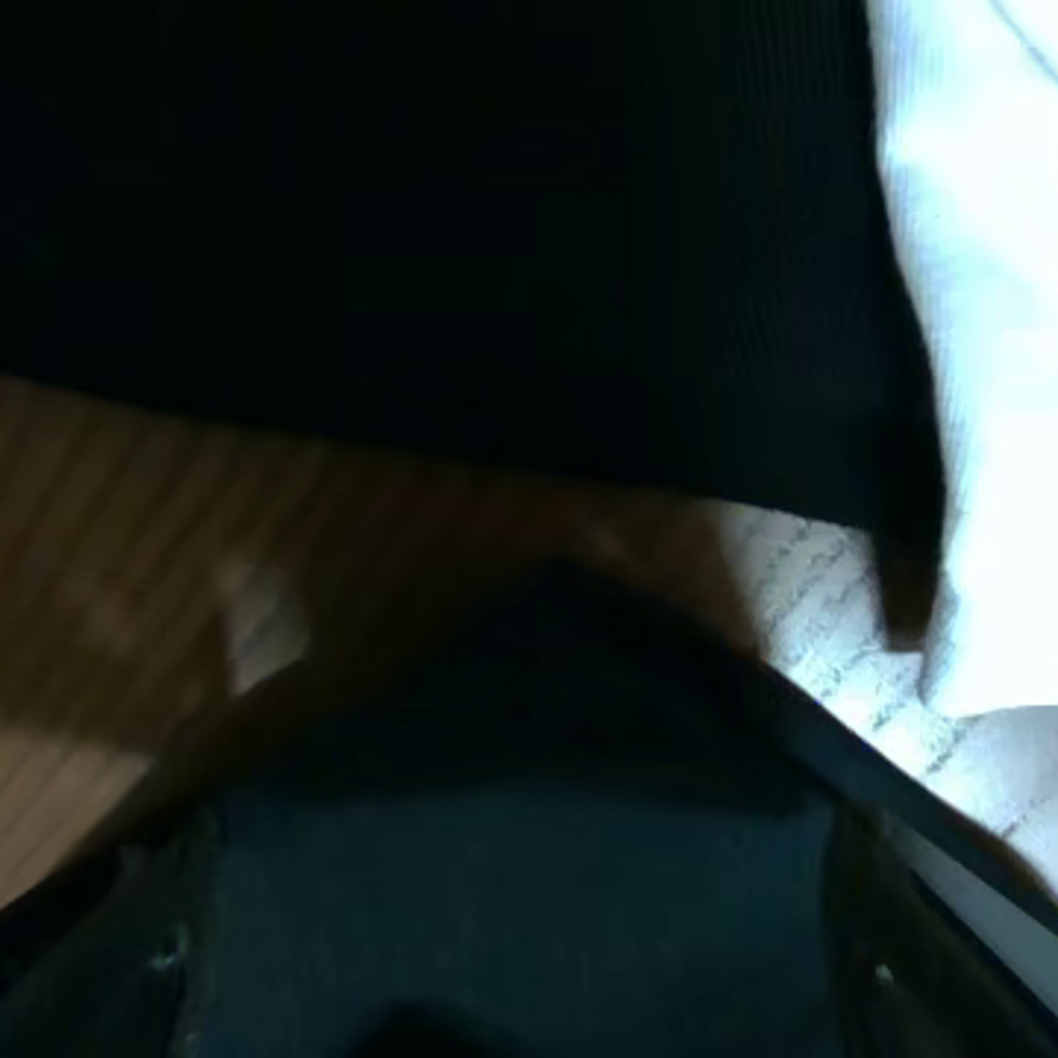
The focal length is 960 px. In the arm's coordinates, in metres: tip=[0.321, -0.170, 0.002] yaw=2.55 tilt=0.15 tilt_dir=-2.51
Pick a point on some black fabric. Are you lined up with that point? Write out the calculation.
Black fabric: pixel (477, 230)
Spot straight below the gripper: (517, 815)
Error right in the image ≈ -0.004 m
Error up in the image ≈ 0.061 m
Image right, in the arm's axes = (cos(yaw), sin(yaw)) = (cos(2.55), sin(2.55)) = (-0.830, 0.558)
Image up, in the arm's axes = (-sin(yaw), cos(yaw)) = (-0.558, -0.830)
Move = error right * image right + error up * image up = -0.004 * (-0.830, 0.558) + 0.061 * (-0.558, -0.830) = (-0.031, -0.053) m
Target = tip + move = (0.321, -0.170) + (-0.031, -0.053) = (0.290, -0.223) m
Length of the move = sqrt((-0.031)^2 + (-0.053)^2) = 0.061 m
Lined up (within 0.02 m)? 0.061 >= 0.02, so no
